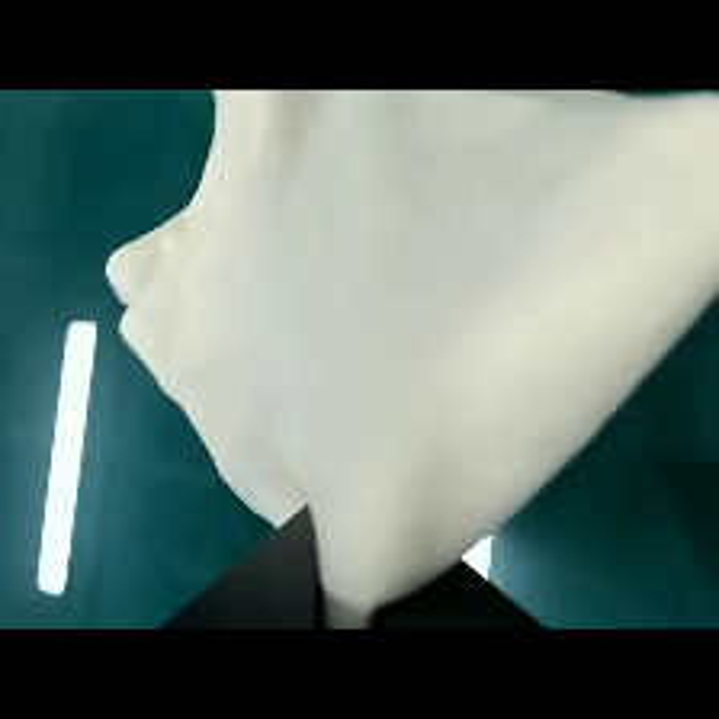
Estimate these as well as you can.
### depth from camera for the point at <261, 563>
12.6cm

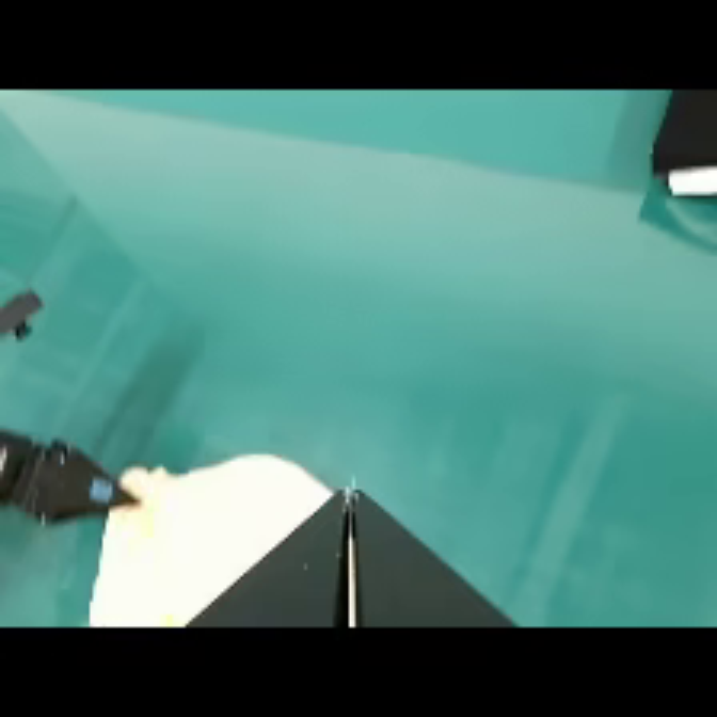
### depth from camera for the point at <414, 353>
60.8cm

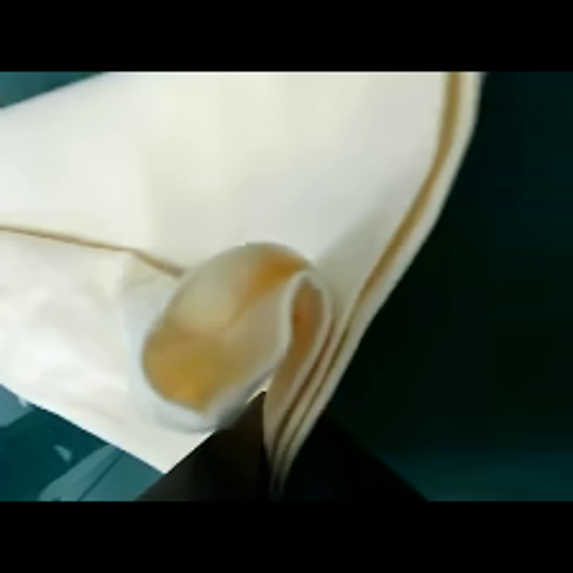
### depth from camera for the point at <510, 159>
14.0cm

